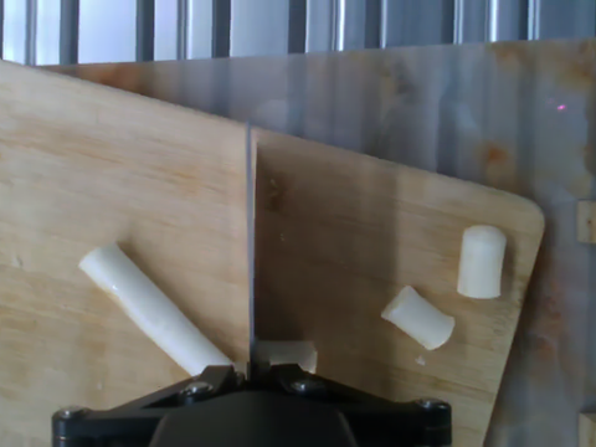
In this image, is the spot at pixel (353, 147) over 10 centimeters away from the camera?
yes
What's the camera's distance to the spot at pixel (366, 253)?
approx. 28.2 centimeters
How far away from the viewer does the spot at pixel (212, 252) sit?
approx. 27.7 centimeters
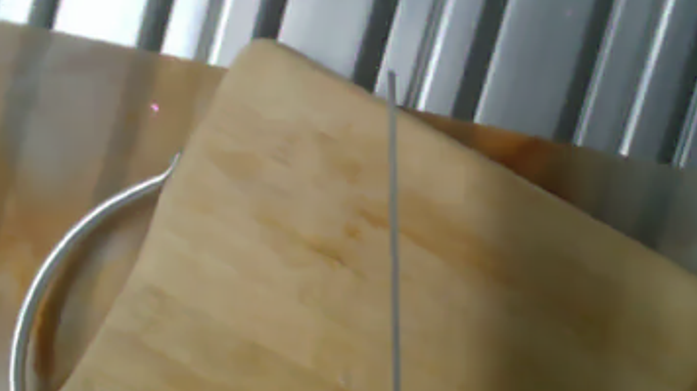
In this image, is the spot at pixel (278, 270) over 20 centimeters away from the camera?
yes
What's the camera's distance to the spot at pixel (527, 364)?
approx. 31.5 centimeters
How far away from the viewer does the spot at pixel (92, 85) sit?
approx. 33.8 centimeters
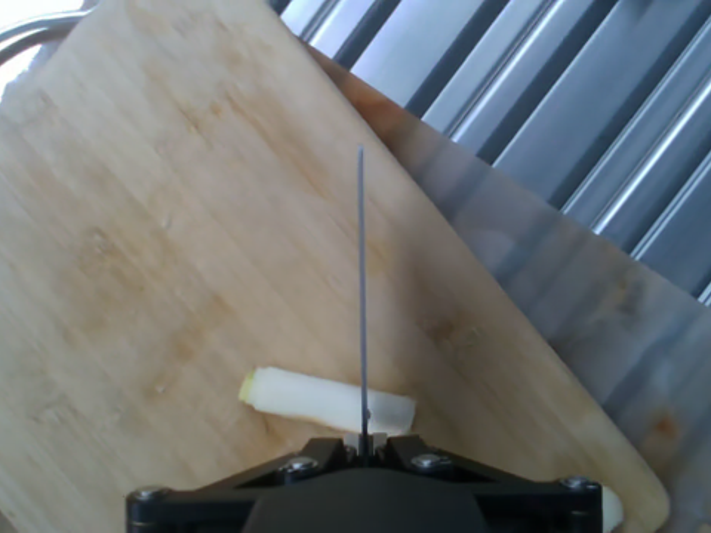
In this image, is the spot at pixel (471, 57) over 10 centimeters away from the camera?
yes
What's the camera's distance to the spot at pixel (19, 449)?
approx. 30.3 centimeters
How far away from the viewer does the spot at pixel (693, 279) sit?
approx. 31.3 centimeters
